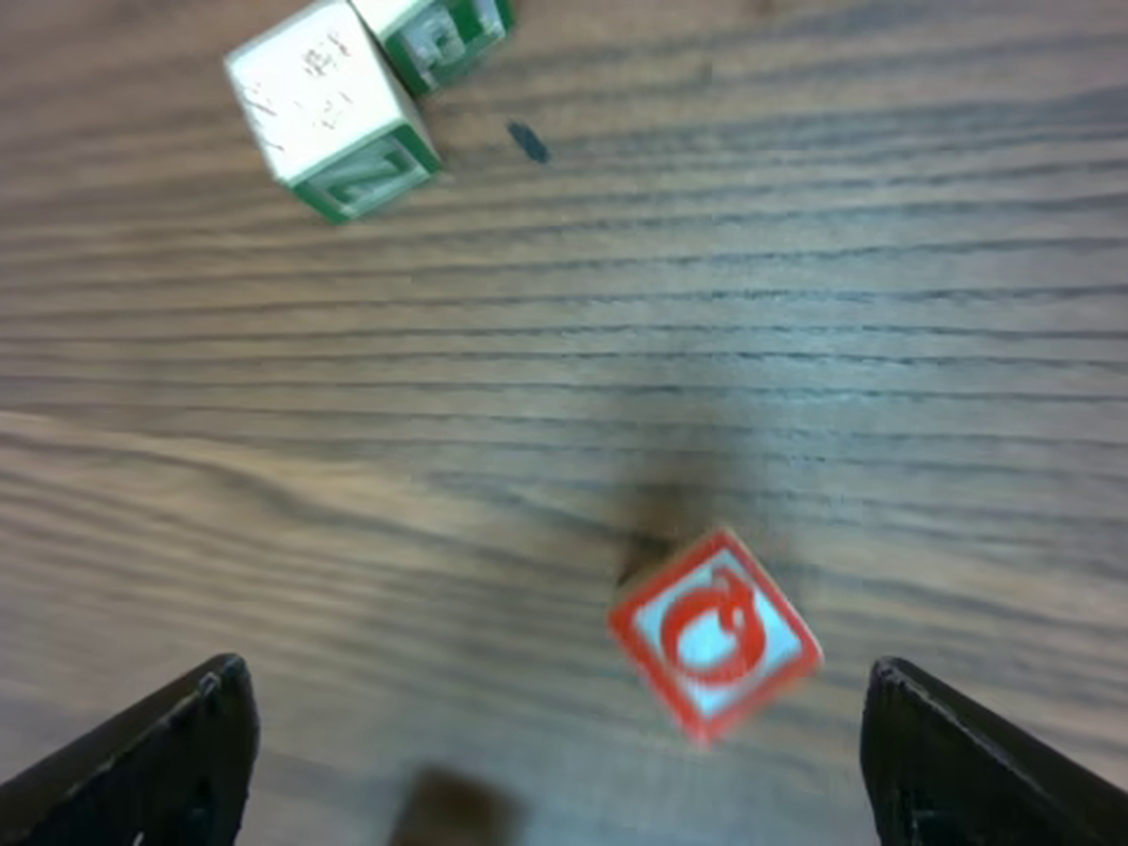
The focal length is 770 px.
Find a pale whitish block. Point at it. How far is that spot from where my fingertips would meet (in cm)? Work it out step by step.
Where the fingertips would meet: pixel (553, 699), depth ≈ 9.5 cm
Pale whitish block: pixel (334, 118), depth ≈ 15.8 cm
Forward = object depth - fingertip depth = 15.8 - 9.5 = 6.3 cm
Right of the fingertips ≈ -4.6 cm
Down from the fingertips ≈ -9.8 cm
Distance = sqrt(forward^2 + right^2 + down^2) = sqrt(6.3^2 + (-4.6)^2 + (-9.8)^2) = 12.5 cm
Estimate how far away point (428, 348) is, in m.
0.184
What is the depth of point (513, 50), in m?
0.184
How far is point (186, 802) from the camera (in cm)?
7.9
